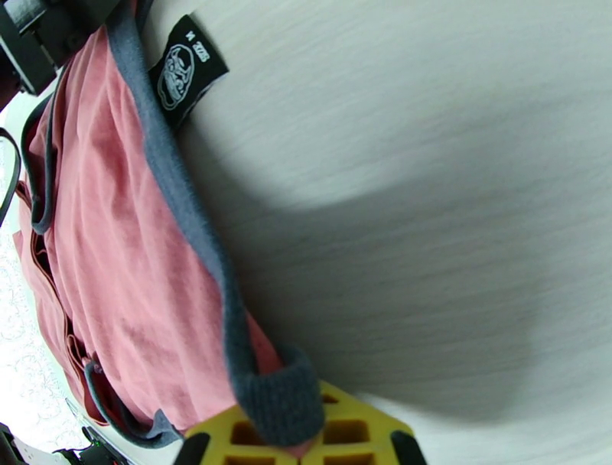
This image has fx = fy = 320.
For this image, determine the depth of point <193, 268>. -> 4.1 inches.
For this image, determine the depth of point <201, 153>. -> 4.2 inches.
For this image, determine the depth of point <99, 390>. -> 7.3 inches.
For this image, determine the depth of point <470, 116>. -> 2.5 inches.
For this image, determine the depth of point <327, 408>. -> 2.9 inches.
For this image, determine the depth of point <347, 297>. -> 3.5 inches.
